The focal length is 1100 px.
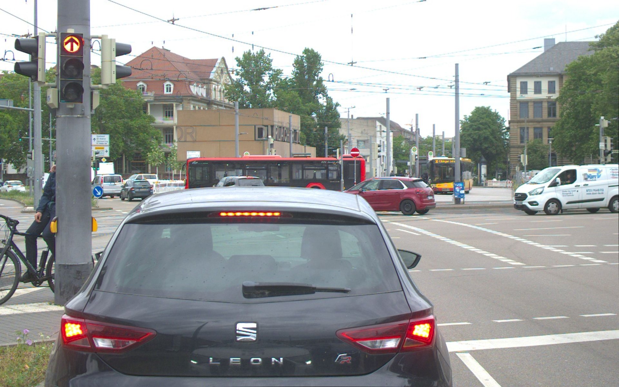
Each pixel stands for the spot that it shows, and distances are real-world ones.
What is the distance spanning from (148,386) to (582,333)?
7.81 metres

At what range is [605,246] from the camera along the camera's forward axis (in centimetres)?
2561

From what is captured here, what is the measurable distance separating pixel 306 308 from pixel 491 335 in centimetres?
707

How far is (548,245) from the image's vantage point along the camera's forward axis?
1017 inches

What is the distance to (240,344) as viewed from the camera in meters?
4.19

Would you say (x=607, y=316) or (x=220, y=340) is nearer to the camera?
(x=220, y=340)

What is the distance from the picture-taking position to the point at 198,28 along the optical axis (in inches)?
1130

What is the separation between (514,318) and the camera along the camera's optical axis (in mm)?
12403

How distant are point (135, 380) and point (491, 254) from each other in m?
19.3

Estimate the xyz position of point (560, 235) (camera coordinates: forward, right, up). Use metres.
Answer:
(29.28, 6.71, -1.20)

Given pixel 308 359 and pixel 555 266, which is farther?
pixel 555 266

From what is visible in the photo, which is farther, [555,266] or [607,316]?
[555,266]

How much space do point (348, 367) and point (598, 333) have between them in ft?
24.9

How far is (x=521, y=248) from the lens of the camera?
2486cm

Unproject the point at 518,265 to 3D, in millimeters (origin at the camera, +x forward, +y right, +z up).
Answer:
(20392, 3895, -1396)

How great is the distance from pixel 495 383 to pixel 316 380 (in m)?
4.39

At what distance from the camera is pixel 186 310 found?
4.35 metres

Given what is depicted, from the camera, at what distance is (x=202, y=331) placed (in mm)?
4310

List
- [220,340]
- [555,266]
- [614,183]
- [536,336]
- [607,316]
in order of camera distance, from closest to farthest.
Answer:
1. [220,340]
2. [536,336]
3. [607,316]
4. [555,266]
5. [614,183]

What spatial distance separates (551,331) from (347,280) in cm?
739

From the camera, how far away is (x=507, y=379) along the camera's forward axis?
8.46m

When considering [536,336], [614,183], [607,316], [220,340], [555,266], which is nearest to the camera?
[220,340]

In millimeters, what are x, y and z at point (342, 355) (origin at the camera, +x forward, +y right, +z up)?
(4097, 129, -613)
